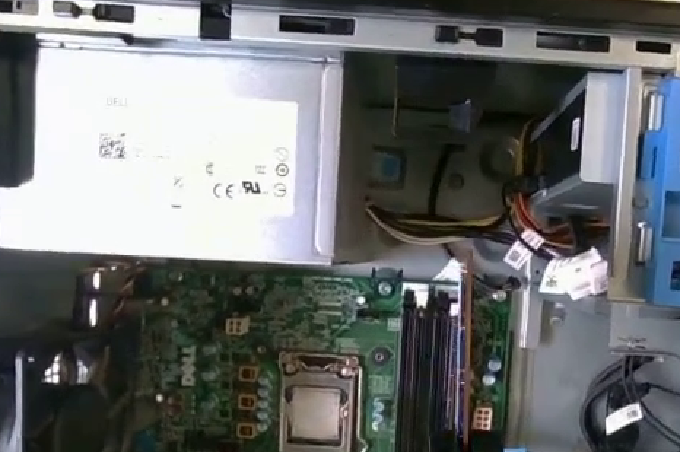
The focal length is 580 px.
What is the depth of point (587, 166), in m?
0.218
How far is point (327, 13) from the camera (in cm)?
20.4
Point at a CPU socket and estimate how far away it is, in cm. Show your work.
Position in the image: (320, 384)
Edges: (280, 405), (359, 405)
Size in the image = 359 − 280 = 79 px
Real size ≈ 5.0 cm
Distance from the camera = focal length × real size / size in the image = 580 × 5.0 / 79 = 36.7 cm
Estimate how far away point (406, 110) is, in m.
0.219
